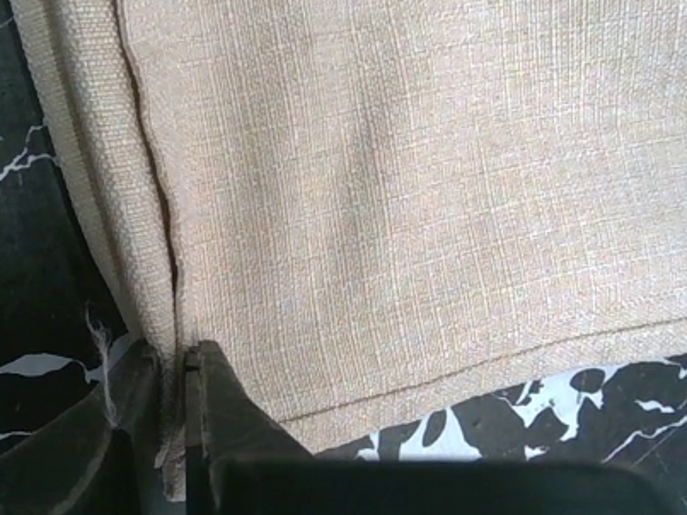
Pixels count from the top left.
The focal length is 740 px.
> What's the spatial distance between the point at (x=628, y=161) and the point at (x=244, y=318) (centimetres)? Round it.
10 cm
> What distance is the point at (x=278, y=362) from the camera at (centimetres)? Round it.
16 cm
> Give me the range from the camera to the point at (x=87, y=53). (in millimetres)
129 mm
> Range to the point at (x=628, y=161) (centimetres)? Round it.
19 cm
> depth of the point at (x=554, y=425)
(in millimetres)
193 mm
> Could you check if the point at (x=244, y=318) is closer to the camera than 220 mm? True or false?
true
